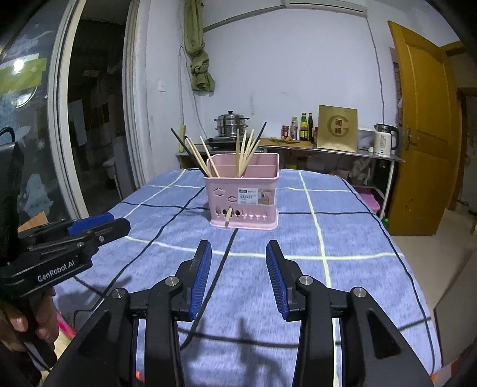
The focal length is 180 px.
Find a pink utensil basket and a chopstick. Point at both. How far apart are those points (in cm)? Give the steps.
Pink utensil basket: pixel (250, 194), depth ≈ 35.0 cm
Chopstick: pixel (191, 155), depth ≈ 34.3 cm
Offset in the image plane ≈ 13.8 cm
Depth offset = 35.0 − 34.3 = 0.7 cm
Straight-line distance = √(offset in the image plane² + depth offset²) = √(13.8² + 0.7²) = 13.8 cm
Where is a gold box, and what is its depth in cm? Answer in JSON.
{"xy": [337, 123], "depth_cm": 103.0}
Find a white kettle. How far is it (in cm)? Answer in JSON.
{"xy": [383, 137], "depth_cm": 92.9}
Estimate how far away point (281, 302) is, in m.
0.07
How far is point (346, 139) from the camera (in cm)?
105.9
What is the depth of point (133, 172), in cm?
134.9
